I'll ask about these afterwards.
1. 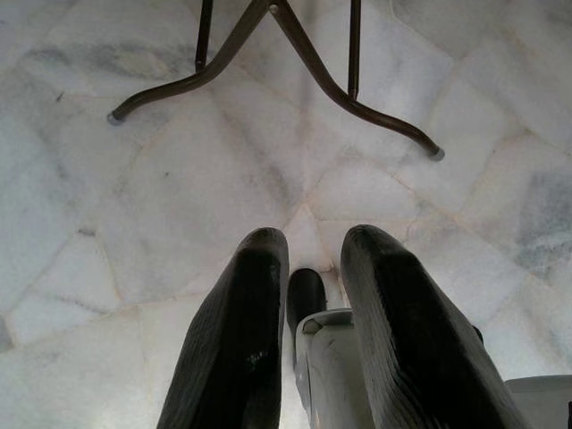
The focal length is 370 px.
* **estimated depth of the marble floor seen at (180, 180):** 27.0 inches
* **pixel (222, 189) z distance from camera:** 27.0 inches
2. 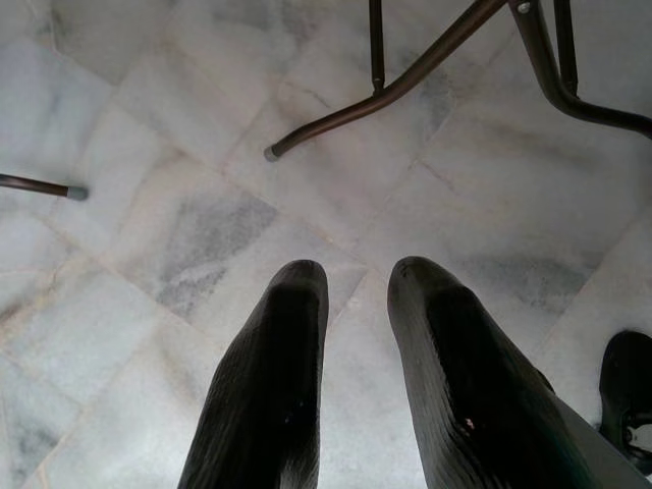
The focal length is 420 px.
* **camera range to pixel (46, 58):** 33.5 inches
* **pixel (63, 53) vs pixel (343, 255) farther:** Pixel (63, 53)
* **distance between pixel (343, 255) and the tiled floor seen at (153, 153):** 16.0 inches
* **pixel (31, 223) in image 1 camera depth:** 26.0 inches
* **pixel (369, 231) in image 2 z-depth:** 26.5 inches
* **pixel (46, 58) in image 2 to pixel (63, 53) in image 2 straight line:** 1.5 inches
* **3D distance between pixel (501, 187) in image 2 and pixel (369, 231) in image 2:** 8.7 inches
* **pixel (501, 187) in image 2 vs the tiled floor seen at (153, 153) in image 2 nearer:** Pixel (501, 187) in image 2
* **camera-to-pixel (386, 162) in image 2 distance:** 26.9 inches
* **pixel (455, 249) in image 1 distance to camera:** 26.6 inches
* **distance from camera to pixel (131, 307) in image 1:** 25.2 inches
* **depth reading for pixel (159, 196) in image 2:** 29.3 inches
